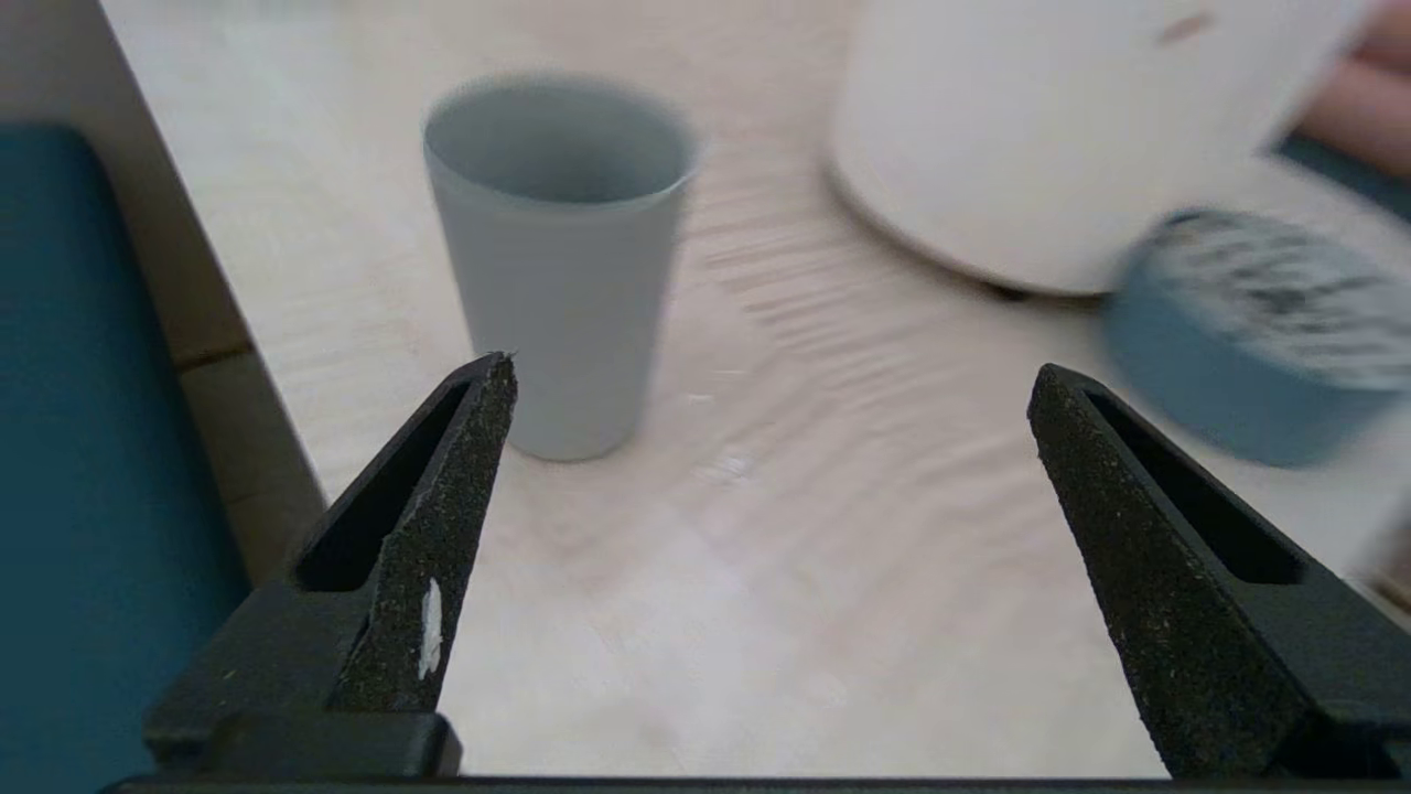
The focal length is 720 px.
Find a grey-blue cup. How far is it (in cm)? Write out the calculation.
Location: (560, 152)
Opposite edges: (540, 75), (632, 432)
Size in the image = sqrt((632 - 540)**2 + (432 - 75)**2) = 369 px
Actual size ~ 13.0 cm
Distance from the camera = focal length * actual size / size in the image = 720 * 13.0 / 369 = 25.4 cm
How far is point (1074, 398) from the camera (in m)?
0.114
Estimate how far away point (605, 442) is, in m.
0.276
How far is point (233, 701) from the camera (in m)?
0.064
